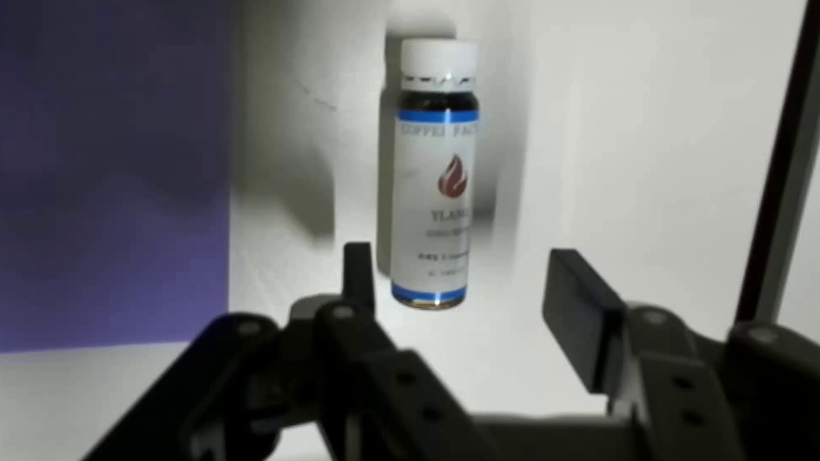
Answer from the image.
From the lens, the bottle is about 178 mm away.
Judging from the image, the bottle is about 80 mm long.
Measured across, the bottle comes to 23 mm.
